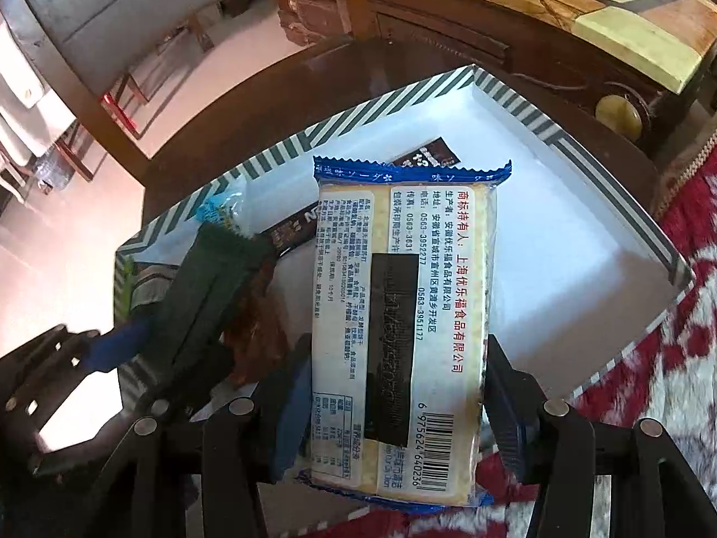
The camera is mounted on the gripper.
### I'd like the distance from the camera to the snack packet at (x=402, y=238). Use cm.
Along the camera's viewing axis, the snack packet at (x=402, y=238) is 10.0cm out.

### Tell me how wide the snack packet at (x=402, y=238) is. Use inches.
To grasp the snack packet at (x=402, y=238), the gripper must open about 2.1in.

